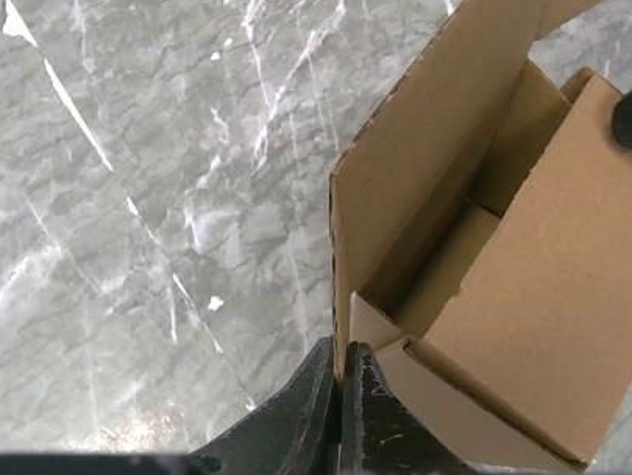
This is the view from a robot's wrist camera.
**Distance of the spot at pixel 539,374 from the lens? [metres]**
0.157 m

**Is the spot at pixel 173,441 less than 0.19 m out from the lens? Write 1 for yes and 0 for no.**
0

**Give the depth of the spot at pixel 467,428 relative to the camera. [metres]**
0.164 m

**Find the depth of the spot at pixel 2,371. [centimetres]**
24.8 cm

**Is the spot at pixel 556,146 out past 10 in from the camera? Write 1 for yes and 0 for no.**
0

